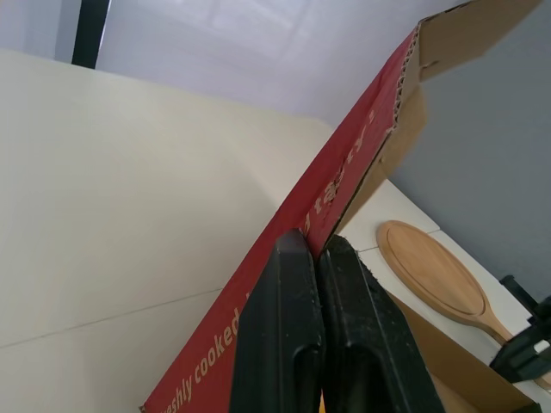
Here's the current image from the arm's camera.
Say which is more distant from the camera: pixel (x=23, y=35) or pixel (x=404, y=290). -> pixel (x=23, y=35)
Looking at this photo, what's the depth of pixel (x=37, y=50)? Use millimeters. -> 558
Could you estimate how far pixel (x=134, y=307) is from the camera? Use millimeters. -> 239
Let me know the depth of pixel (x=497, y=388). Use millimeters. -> 319
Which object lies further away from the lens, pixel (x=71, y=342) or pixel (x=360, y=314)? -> pixel (x=71, y=342)
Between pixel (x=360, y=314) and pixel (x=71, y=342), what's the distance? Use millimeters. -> 206
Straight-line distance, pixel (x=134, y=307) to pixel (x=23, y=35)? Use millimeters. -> 537
